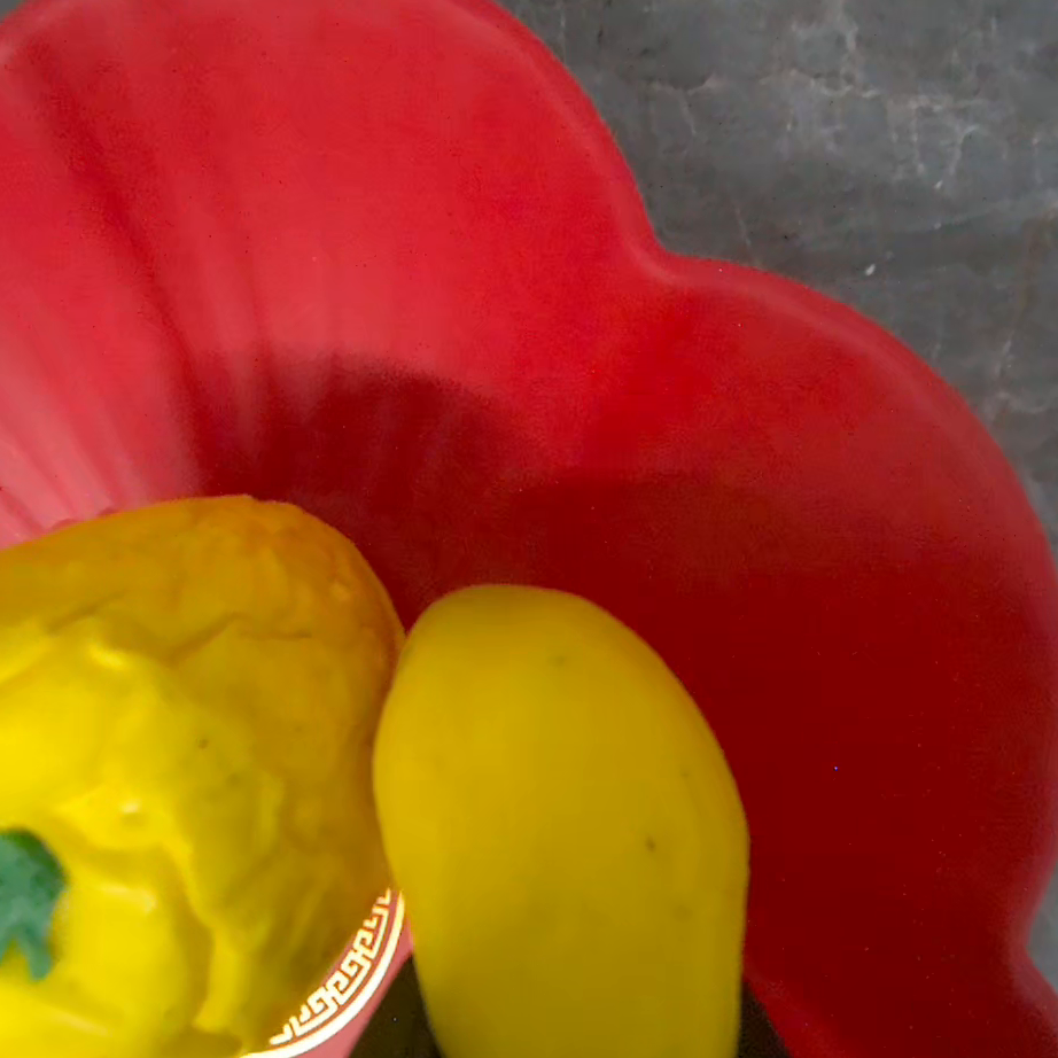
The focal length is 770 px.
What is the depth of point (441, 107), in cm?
9.9
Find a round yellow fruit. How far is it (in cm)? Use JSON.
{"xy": [101, 804], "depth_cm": 7.7}
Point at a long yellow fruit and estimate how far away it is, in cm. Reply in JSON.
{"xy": [566, 839], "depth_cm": 7.0}
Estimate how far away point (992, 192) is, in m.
0.143
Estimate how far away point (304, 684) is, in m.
0.092
